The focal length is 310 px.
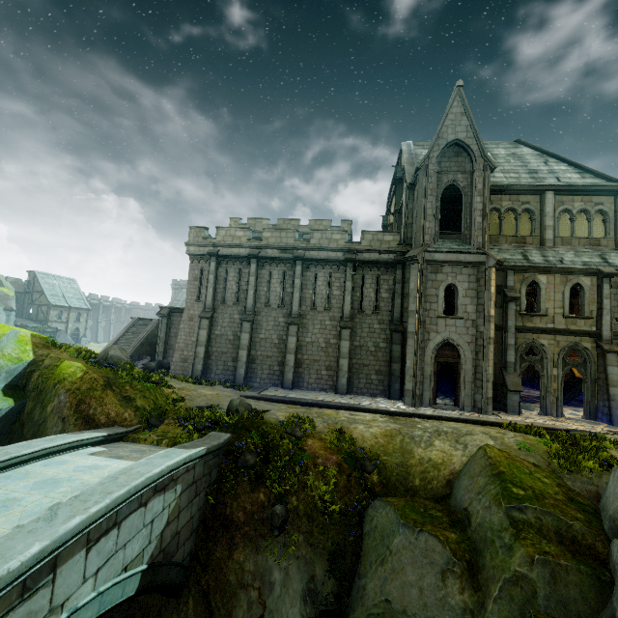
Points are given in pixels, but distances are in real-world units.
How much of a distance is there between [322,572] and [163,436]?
6270mm

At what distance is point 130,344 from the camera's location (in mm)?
32469

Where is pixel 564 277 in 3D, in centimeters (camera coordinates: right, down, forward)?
(1477, -182, 1788)

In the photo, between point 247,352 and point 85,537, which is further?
point 247,352

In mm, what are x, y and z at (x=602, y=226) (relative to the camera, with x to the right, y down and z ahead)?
(19606, -5523, 20672)

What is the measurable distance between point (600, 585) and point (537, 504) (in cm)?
159

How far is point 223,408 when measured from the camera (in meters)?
13.9

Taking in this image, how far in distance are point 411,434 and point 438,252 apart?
1028cm

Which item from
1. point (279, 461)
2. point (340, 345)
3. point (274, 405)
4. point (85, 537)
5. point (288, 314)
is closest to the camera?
point (85, 537)

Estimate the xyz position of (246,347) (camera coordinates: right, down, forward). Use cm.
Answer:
(-414, 254, 2055)

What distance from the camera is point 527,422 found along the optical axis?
1500 centimetres

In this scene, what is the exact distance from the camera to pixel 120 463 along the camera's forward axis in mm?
7559

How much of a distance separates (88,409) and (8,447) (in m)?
3.44

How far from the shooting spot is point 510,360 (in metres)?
17.6

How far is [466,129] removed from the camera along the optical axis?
18.4 meters

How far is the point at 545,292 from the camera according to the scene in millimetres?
17891

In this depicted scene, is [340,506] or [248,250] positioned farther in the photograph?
[248,250]

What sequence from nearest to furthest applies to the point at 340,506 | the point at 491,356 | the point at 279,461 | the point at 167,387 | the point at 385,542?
the point at 385,542 → the point at 340,506 → the point at 279,461 → the point at 167,387 → the point at 491,356

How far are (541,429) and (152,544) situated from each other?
47.0ft

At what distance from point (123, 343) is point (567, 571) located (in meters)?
36.2

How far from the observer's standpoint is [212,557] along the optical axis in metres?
8.74

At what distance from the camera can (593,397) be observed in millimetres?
17031

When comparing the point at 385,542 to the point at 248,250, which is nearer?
the point at 385,542
